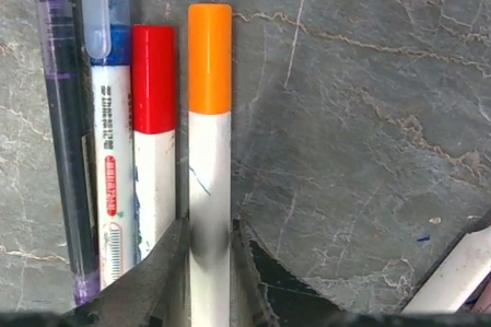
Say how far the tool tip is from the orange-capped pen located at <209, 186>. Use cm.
1.6 cm

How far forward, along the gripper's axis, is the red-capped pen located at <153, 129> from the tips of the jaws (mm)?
16 mm

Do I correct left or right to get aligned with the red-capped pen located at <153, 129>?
left

